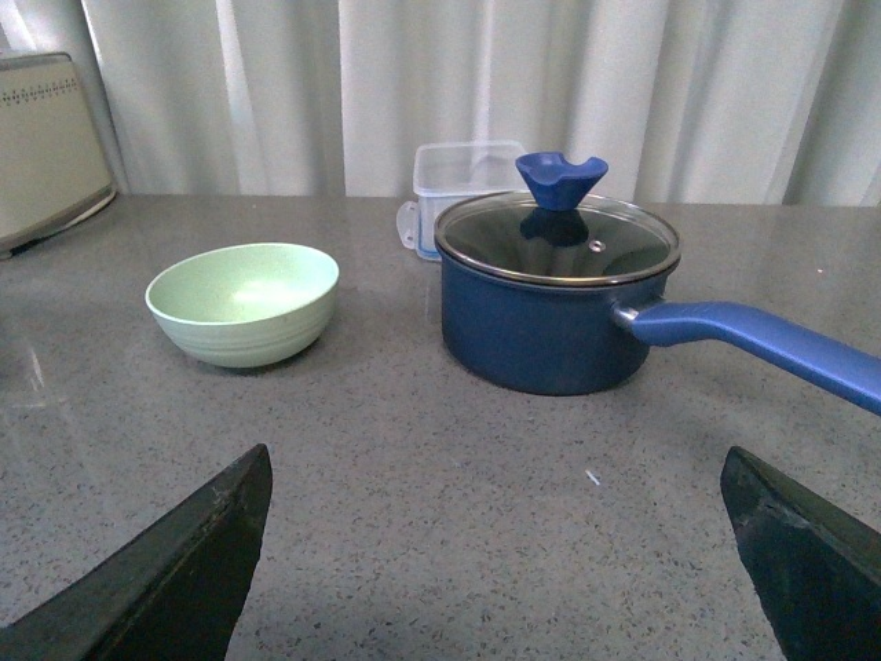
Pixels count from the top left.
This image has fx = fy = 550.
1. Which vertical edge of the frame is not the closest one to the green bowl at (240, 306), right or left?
right
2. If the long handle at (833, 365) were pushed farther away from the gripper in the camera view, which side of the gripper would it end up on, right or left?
right
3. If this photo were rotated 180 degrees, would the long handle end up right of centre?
no
